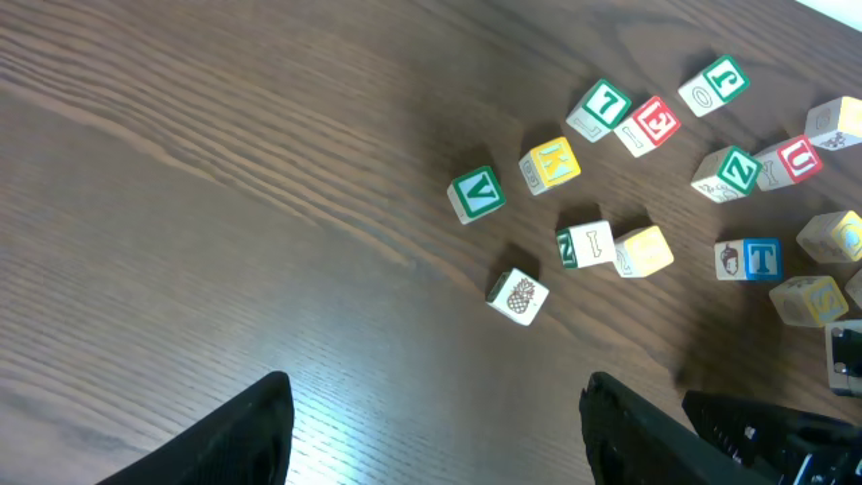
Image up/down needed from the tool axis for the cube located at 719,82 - up
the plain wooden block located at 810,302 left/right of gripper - right
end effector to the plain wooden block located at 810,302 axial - 8.0 in
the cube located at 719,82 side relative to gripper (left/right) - right
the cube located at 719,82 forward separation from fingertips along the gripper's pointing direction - 11.2 in
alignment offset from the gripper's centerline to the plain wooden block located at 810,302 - right 11.1 in, down 4.4 in
